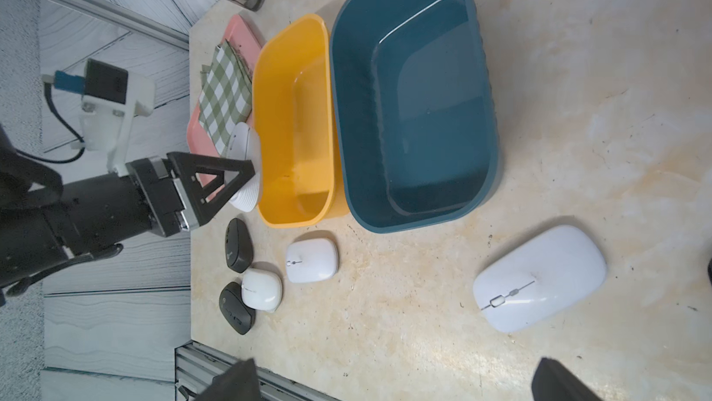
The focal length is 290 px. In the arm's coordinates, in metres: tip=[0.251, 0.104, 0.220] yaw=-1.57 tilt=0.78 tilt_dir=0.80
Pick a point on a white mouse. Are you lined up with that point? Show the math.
White mouse: at (552, 272)
Spot straight below the gripper: (528, 272)
Offset right in the picture ≈ 0.018 m
Offset up in the picture ≈ 0.003 m
Picture right, in the arm's axes = (cos(yaw), sin(yaw)) = (cos(-1.57), sin(-1.57)) = (0.001, -1.000)
Picture up, in the arm's axes = (-sin(yaw), cos(yaw)) = (1.000, 0.001)
Move = offset right × picture right + offset up × picture up = 0.018 × (0.001, -1.000) + 0.003 × (1.000, 0.001) = (0.003, -0.018) m
New position = tip + move = (0.251, 0.104) + (0.003, -0.018) = (0.254, 0.086) m
Distance to move = √(0.003² + (-0.018)²) = 0.018 m
Lined up (within 0.02 m)? 0.018 < 0.02, so yes
